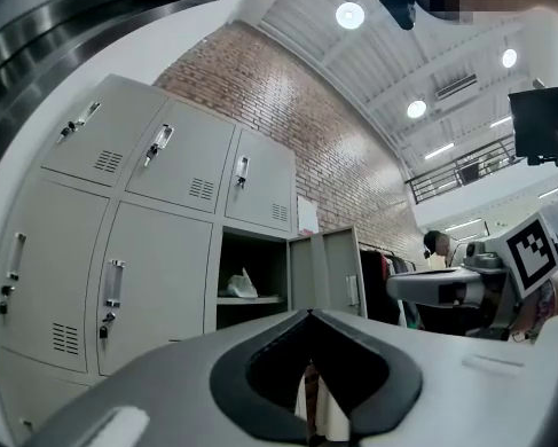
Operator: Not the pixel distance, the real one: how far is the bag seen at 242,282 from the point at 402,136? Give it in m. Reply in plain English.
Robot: Best guess: 5.70 meters.
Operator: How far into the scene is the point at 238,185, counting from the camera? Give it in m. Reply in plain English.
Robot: Looks like 0.60 meters.
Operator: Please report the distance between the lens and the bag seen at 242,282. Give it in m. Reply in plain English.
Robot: 0.56 meters, roughly.
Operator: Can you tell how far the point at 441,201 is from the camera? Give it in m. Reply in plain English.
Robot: Its depth is about 3.17 meters.
